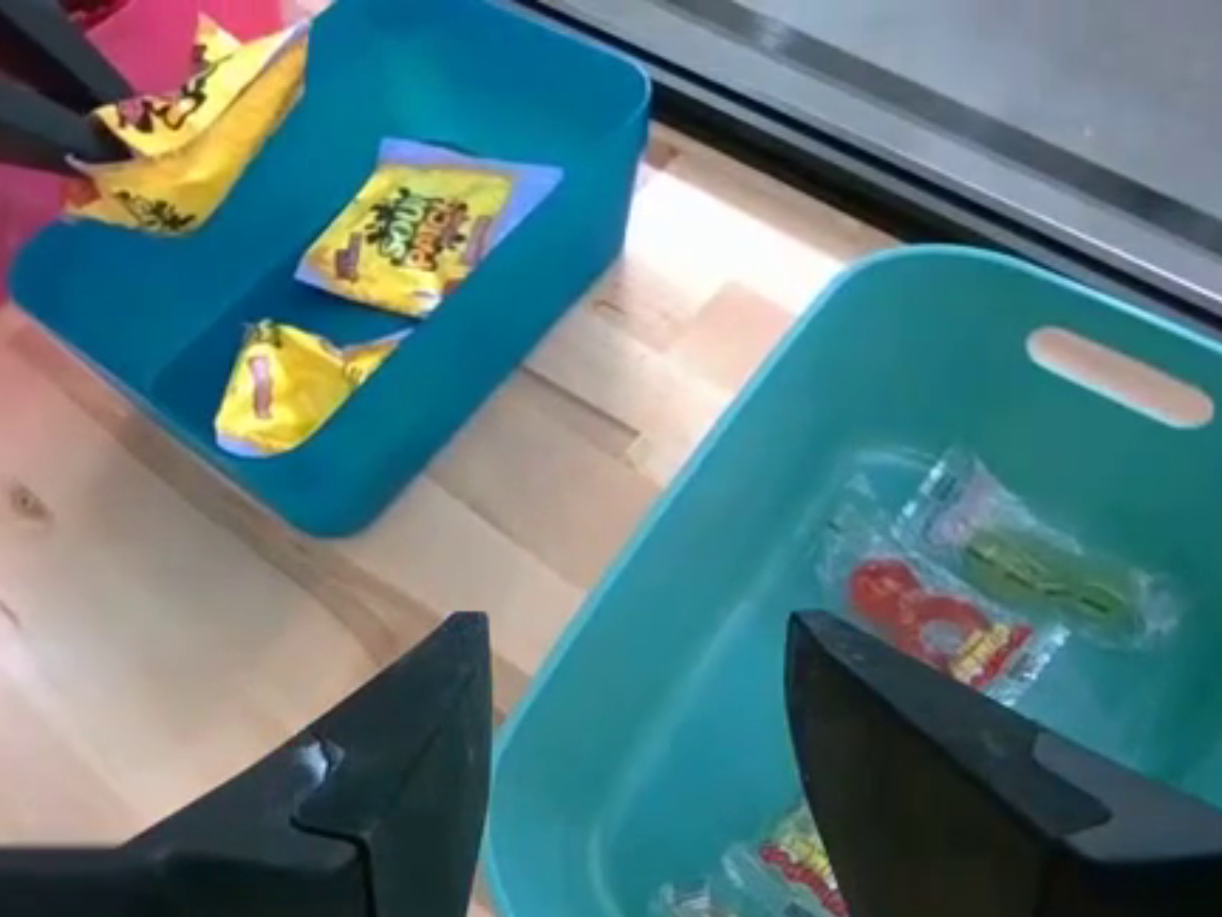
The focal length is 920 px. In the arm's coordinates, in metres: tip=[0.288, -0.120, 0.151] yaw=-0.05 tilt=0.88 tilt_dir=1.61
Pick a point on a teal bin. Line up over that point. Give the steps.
Teal bin: pixel (1147, 425)
Spot straight below the gripper: (678, 863)
Offset right in the picture: about 0.130 m
Offset up in the picture: about 0.103 m
Picture right, in the arm's axes = (cos(yaw), sin(yaw)) = (cos(-0.05), sin(-0.05)) = (0.999, -0.050)
Picture up, in the arm's axes = (-sin(yaw), cos(yaw)) = (0.050, 0.999)
Move = offset right * picture right + offset up * picture up = 0.130 * (0.999, -0.050) + 0.103 * (0.050, 0.999) = (0.135, 0.096) m
New position = tip + move = (0.288, -0.120) + (0.135, 0.096) = (0.423, -0.024) m
Length of the move = sqrt(0.135^2 + 0.096^2) = 0.166 m
Lined up before moving (within 0.02 m)? 0.166 >= 0.02, so no
